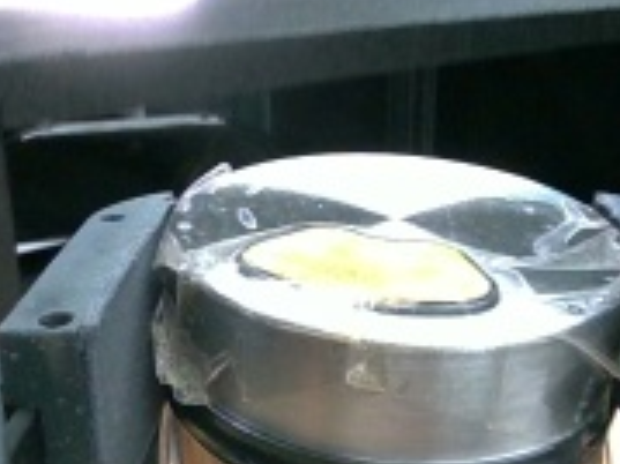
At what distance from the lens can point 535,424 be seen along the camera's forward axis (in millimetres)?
79

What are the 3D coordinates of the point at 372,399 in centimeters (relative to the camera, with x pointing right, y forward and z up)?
(0.6, 7.5, -1.7)

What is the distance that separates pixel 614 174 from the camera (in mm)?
1225

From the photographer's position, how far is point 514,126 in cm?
136.7

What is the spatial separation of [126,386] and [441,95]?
146.5cm

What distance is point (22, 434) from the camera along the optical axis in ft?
0.242

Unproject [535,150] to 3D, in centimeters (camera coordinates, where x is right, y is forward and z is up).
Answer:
(40.3, 134.4, 14.6)

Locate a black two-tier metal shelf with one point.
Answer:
(268, 36)

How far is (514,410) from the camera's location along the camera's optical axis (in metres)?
0.077

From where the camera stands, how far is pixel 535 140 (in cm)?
134.0

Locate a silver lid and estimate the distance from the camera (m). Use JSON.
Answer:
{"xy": [400, 365], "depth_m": 0.074}

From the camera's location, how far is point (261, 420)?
81 mm

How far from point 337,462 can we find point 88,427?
2.6 cm

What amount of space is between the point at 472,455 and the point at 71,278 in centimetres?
4.8

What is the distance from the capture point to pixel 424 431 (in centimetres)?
7.6
